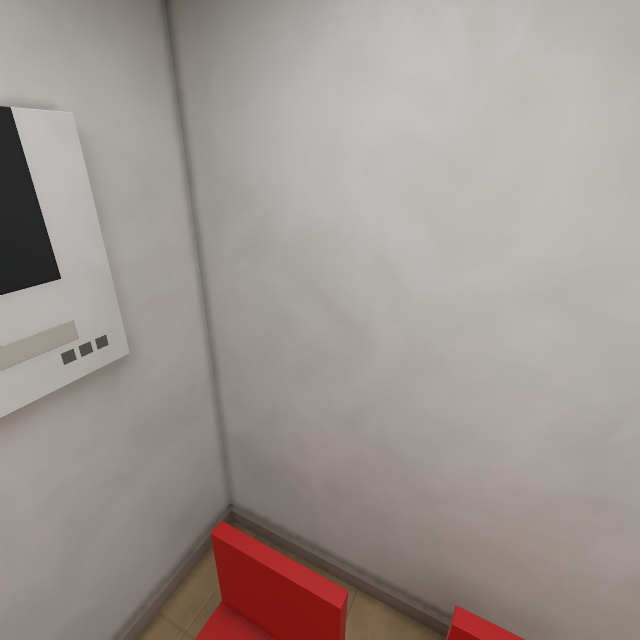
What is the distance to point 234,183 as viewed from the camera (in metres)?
1.291

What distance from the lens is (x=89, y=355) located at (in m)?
1.103

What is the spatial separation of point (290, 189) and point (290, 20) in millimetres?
438

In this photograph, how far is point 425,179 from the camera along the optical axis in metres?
1.000

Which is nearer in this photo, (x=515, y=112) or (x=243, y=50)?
(x=515, y=112)

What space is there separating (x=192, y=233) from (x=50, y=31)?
0.675m

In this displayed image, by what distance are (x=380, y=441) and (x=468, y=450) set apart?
31.8cm

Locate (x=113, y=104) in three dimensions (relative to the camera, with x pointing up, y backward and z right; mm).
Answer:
(632, -1085, -606)

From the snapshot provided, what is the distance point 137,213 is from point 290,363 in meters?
0.762

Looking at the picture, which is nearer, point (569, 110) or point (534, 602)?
point (569, 110)

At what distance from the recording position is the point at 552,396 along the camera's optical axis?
105.6 centimetres

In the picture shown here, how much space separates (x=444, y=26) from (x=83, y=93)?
3.110 ft

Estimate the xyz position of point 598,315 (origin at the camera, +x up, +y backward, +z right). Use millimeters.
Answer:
(11, -930, 700)

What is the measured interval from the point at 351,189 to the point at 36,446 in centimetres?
120.1

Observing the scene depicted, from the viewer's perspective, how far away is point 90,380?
1198 mm

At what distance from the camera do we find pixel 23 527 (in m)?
1.103

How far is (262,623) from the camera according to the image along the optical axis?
119.8 centimetres

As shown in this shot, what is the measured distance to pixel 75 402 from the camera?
1.168 m

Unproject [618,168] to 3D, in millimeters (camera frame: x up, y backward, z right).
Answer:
(332, -811, 654)

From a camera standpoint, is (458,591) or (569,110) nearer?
(569,110)

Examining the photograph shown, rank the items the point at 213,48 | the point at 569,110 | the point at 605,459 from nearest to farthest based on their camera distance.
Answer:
the point at 569,110, the point at 605,459, the point at 213,48

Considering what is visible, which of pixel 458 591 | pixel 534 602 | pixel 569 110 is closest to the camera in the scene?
pixel 569 110

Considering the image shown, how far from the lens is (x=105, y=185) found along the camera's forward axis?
1.112 m
